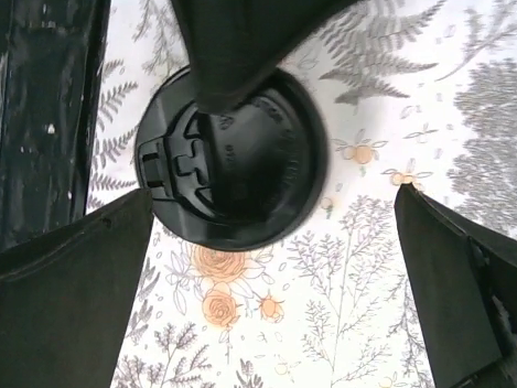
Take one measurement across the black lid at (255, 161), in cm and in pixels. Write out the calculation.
Real size ≈ 8.5 cm
Opposite edges: (134, 157), (326, 164)
Size in the image = √((326 − 134)² + (164 − 157)²) = 192 px
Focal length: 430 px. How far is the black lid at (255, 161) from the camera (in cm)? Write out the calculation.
Depth = focal length × real size / size in the image = 430 × 8.5 / 192 = 19.0 cm
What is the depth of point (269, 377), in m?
0.326
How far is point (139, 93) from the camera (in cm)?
31.6
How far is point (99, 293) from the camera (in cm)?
10.6
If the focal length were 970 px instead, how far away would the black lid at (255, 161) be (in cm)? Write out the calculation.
Depth = focal length × real size / size in the image = 970 × 8.5 / 192 = 42.9 cm
